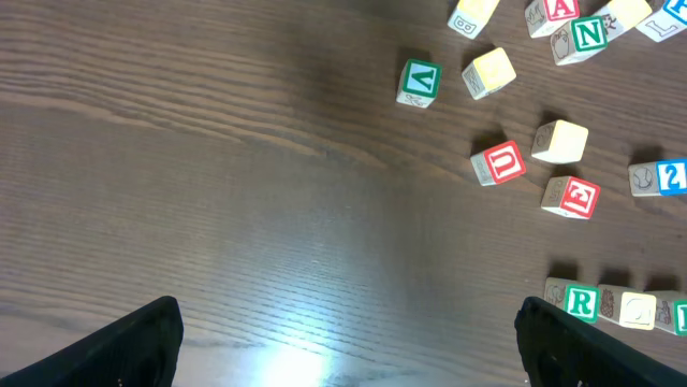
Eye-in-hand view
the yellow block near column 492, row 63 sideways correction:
right 0.126 metres
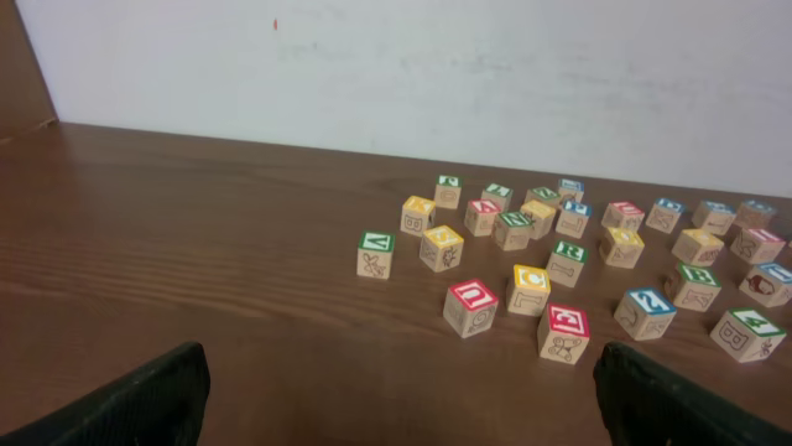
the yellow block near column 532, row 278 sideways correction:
right 0.114 metres
